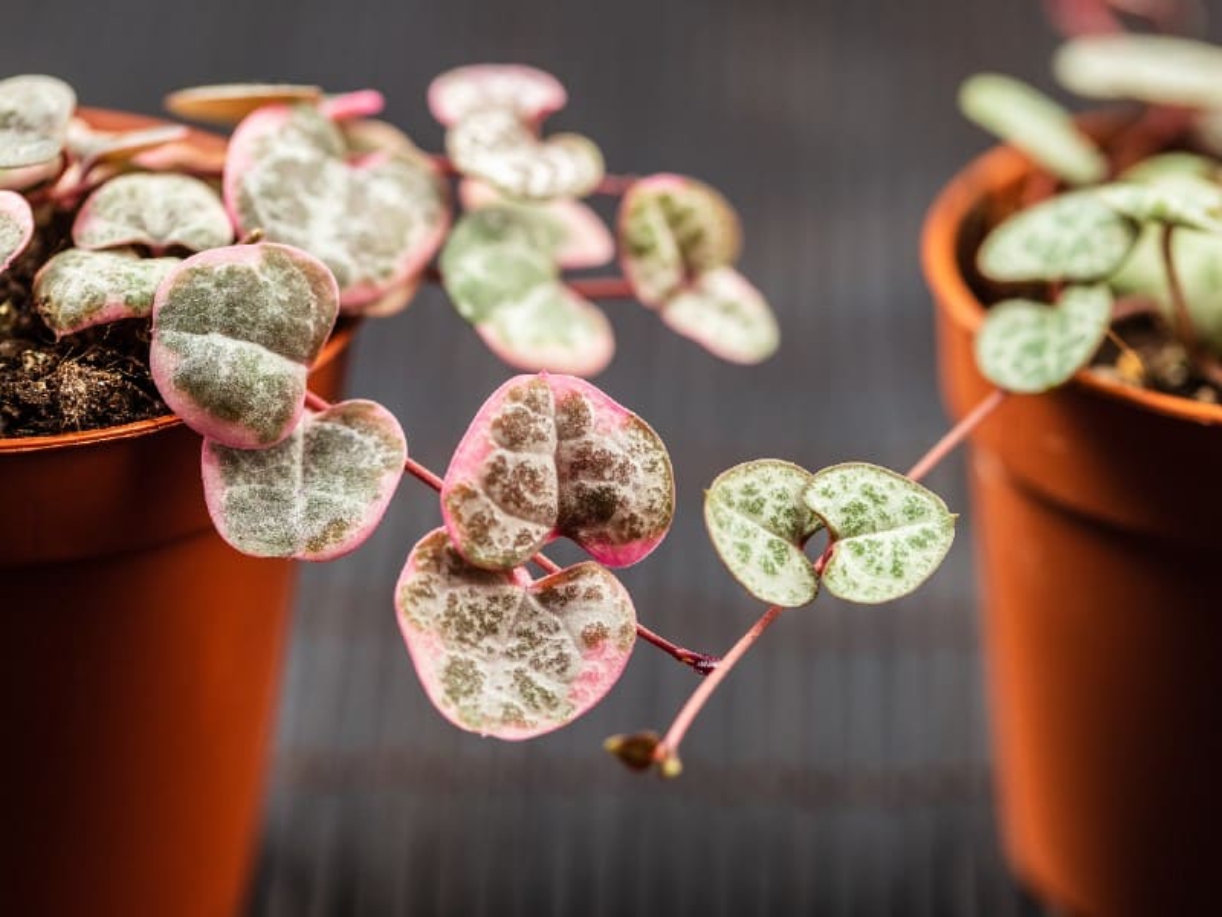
How much is the distance from the pink-edged leaf near (510, 639) to the thin red stem near (547, 561) in m? A rough figure will do. Answer in JSON.
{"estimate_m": 0.01}
Camera distance of the pink-edged leaf near (510, 639) in m? A rough figure will do. Answer in JSON.
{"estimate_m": 0.17}
Give the 3D distance separating the spot at (533, 424) and the spot at (246, 573). I need it in m. A rough figure will do. Answer in JSON.
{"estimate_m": 0.04}
For this image, determine the depth of the thin red stem near (547, 561). I need it in m. A rough figure will do. Answer in JSON.
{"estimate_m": 0.18}
How far is the spot at (271, 460) away from the spot at (164, 683) in m? A rough figure will do. Answer in JSON.
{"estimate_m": 0.03}
distance from camera to the spot at (246, 573) in m? A rough figure will do. Answer in JSON.
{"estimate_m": 0.20}
